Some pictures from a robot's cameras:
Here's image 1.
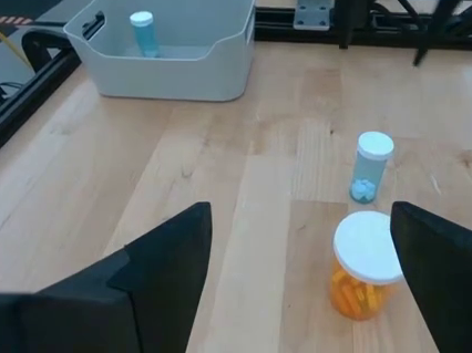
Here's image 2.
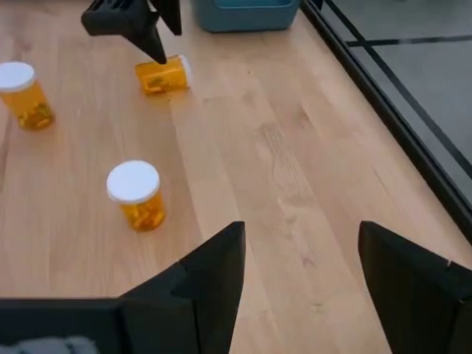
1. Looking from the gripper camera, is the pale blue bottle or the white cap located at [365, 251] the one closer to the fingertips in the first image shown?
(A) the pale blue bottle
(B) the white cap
B
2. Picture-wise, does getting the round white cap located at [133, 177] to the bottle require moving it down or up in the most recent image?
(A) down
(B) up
B
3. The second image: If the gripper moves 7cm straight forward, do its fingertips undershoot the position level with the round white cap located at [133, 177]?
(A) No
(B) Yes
B
